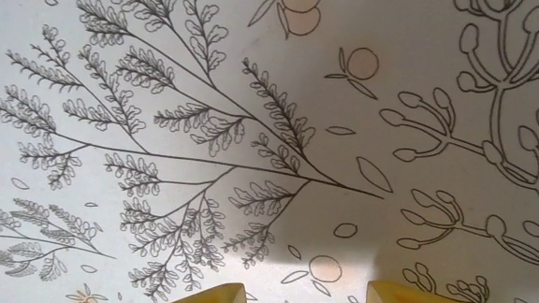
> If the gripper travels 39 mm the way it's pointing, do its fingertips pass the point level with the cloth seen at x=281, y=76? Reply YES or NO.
YES
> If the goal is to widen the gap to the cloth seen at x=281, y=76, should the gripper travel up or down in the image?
down
